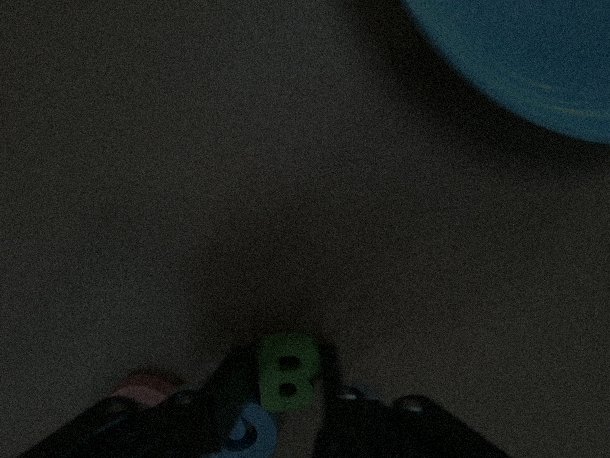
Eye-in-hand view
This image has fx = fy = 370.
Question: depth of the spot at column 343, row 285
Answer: The spot at column 343, row 285 sits about 5.9 in away.

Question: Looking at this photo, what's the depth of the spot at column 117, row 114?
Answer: About 5.2 in.

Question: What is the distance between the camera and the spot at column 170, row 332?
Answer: Roughly 5.9 in.

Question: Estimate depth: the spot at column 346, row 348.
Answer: That's 6.2 in.

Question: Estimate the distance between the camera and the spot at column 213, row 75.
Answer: The camera is 5.2 in from the spot at column 213, row 75.

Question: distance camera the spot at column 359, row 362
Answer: Approximately 6.2 in.

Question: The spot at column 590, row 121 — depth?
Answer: Its depth is about 4.8 in.

